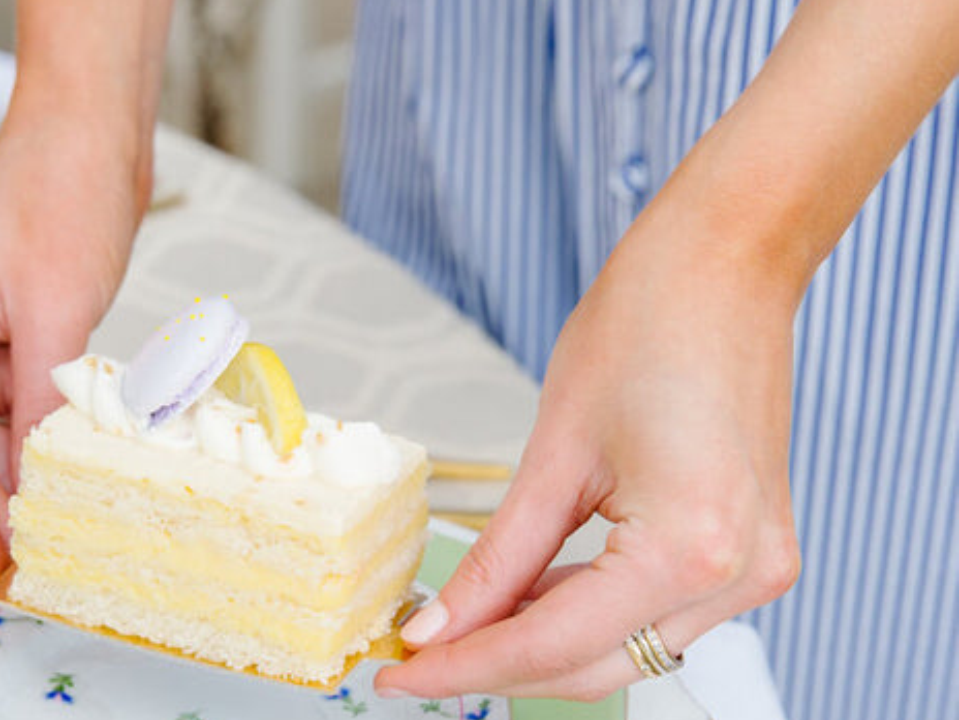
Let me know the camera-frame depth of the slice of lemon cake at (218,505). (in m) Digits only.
0.775

